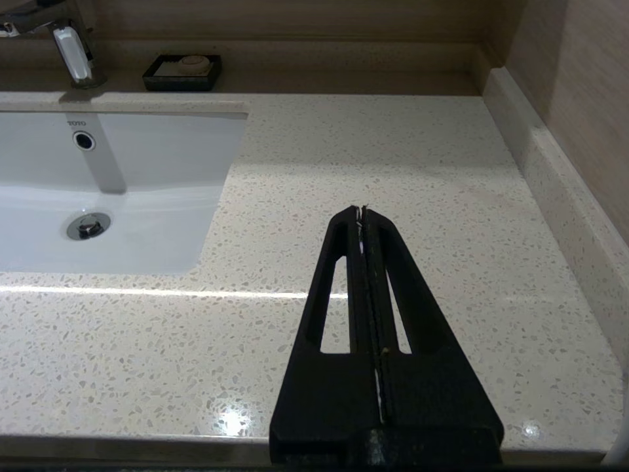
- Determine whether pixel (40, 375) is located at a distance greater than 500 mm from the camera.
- No.
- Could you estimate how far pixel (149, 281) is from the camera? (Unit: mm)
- 328 mm or so.
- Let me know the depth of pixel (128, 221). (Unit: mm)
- About 592 mm from the camera.
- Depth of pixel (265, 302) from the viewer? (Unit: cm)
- 30.7 cm from the camera.
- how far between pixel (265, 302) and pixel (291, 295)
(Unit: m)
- roughly 0.019 m
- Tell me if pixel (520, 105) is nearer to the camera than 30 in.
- Yes.
